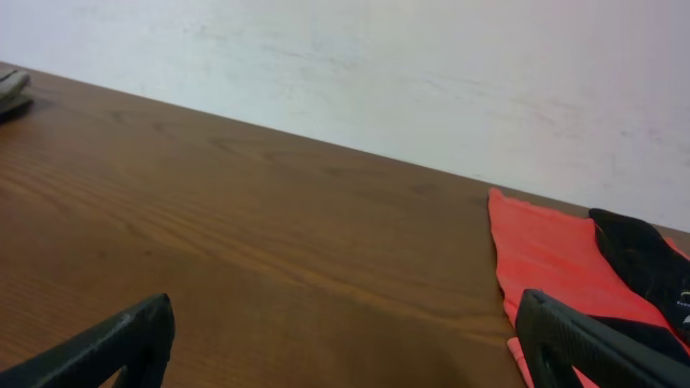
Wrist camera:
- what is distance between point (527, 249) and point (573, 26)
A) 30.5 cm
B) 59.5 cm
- A) 30.5 cm
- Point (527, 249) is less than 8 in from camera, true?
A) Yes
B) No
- B) No
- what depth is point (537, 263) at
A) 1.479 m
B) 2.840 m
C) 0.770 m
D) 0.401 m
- D) 0.401 m
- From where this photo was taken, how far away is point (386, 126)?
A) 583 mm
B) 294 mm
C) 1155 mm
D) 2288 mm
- A) 583 mm
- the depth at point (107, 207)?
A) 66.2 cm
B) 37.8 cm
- B) 37.8 cm
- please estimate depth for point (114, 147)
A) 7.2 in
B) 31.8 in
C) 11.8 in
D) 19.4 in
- D) 19.4 in
